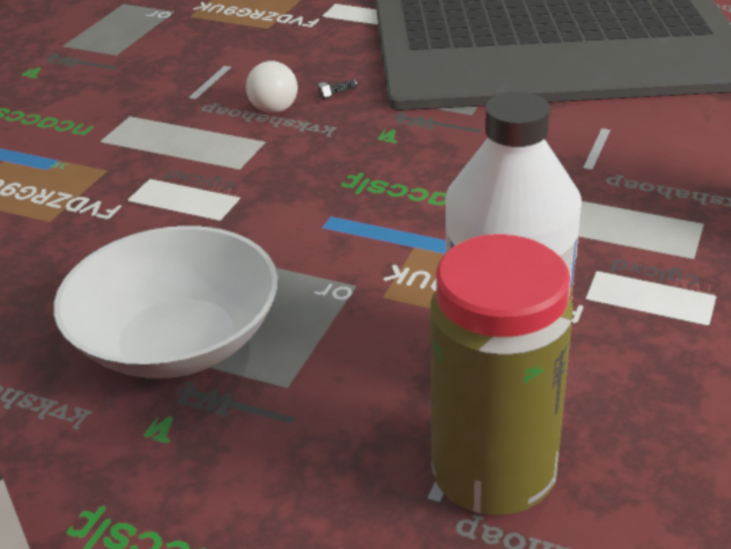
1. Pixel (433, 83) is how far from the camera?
about 84.7 cm
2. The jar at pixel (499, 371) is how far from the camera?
about 44.7 cm
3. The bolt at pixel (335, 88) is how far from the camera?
about 85.4 cm
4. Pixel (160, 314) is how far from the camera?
about 64.0 cm
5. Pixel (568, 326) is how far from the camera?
about 45.3 cm
